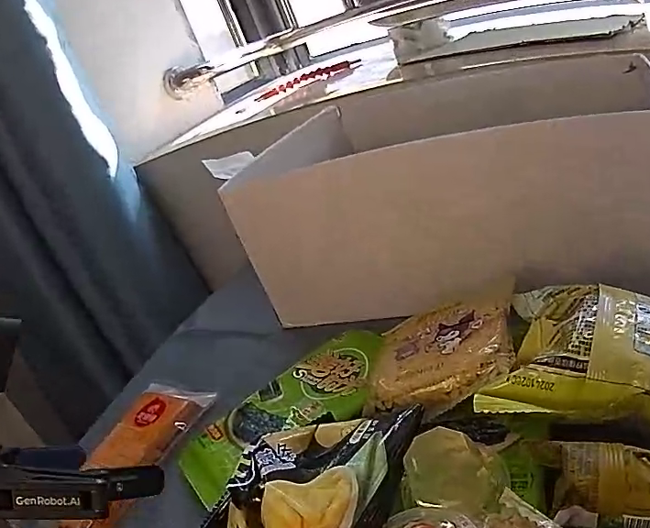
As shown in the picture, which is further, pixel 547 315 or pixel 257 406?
pixel 257 406

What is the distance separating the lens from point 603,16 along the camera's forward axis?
2.243ft

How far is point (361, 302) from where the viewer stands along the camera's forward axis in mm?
392

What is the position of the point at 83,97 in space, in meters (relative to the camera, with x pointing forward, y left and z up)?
(0.712, 0.332, 0.245)

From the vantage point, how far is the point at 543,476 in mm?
209

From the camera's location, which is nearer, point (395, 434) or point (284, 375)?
point (395, 434)

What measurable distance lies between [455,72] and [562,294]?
352 mm

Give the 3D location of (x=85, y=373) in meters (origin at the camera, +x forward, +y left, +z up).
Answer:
(0.851, 0.393, -0.156)

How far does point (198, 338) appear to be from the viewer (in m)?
0.478

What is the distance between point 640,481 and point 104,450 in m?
0.337

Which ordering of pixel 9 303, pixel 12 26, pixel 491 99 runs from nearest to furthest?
pixel 491 99 < pixel 12 26 < pixel 9 303

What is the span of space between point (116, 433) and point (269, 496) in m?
0.214

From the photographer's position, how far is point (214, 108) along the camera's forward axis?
3.489 ft

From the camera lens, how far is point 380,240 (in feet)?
1.178

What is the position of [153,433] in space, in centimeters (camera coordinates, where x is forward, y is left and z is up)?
(35.5, 11.7, -10.7)

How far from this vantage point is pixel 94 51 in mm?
827

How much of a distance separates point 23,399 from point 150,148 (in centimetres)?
54.1

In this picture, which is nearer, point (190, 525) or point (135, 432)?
point (190, 525)

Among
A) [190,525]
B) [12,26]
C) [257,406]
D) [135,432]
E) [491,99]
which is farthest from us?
[12,26]

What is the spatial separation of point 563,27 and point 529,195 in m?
0.480

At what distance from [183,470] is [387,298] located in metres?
0.174

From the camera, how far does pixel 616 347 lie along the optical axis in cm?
20.6

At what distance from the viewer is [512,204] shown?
1.023 feet
